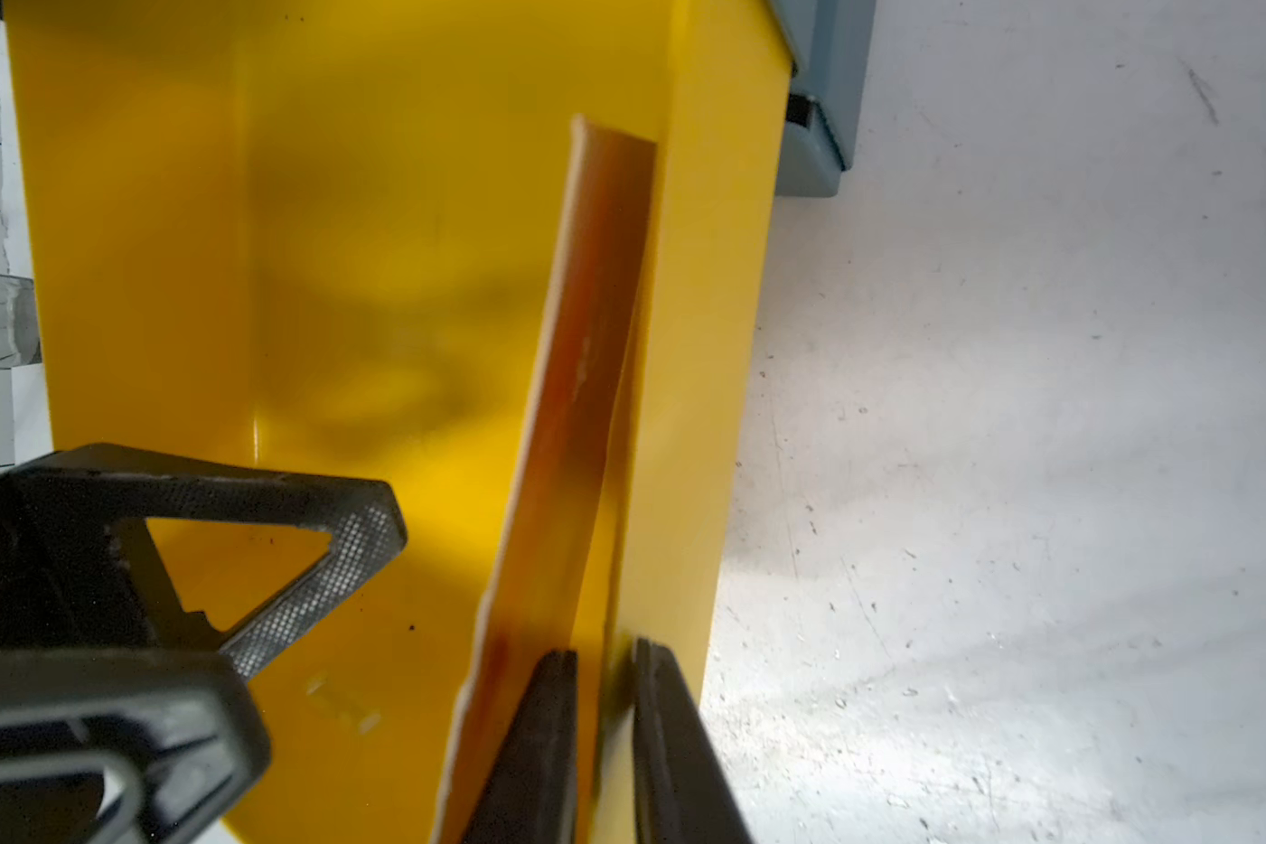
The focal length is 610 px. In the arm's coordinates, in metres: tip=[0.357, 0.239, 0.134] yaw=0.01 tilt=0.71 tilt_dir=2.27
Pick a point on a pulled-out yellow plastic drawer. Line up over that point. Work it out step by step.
Pulled-out yellow plastic drawer: at (307, 79)
Where the gripper would land: (605, 684)
Gap right in the picture ≈ -0.117 m
Gap up in the picture ≈ 0.127 m
Picture right, in the arm's axes = (cos(yaw), sin(yaw)) = (cos(0.01), sin(0.01)) = (1.000, 0.010)
Picture up, in the arm's axes = (-sin(yaw), cos(yaw)) = (-0.010, 1.000)
Move = gap right · picture right + gap up · picture up = -0.117 · (1.000, 0.010) + 0.127 · (-0.010, 1.000) = (-0.118, 0.126) m
Goal = tip + move = (0.357, 0.239) + (-0.118, 0.126) = (0.239, 0.365) m
Length of the move = √((-0.118)² + 0.126²) = 0.173 m
Already lined up (within 0.02 m)? 0.173 ≥ 0.02, so no
